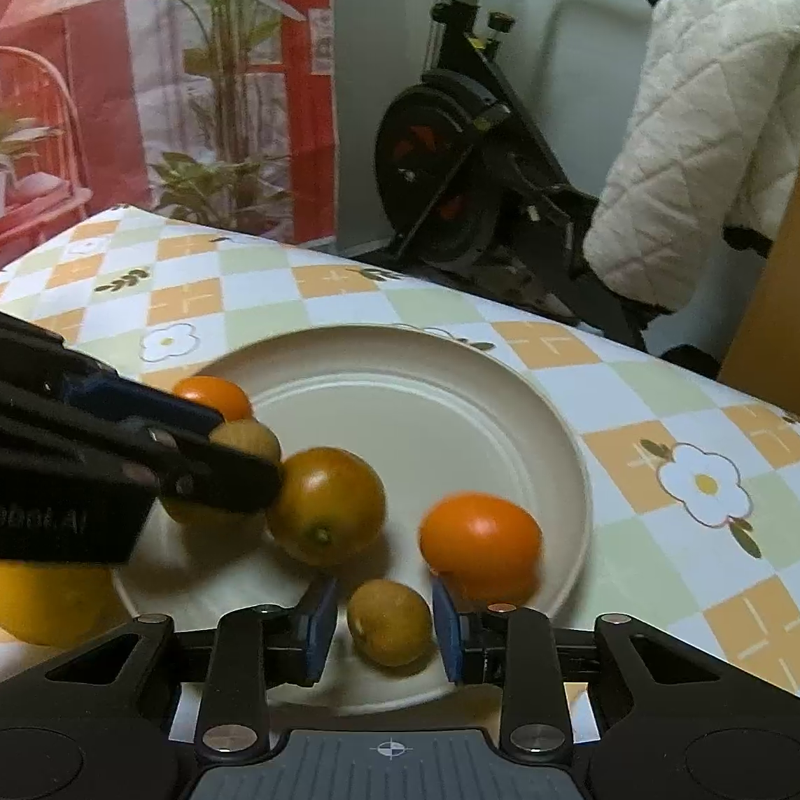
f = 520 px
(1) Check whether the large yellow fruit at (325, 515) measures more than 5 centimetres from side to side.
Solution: No.
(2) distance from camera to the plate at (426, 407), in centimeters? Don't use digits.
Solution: Twenty-five centimetres.
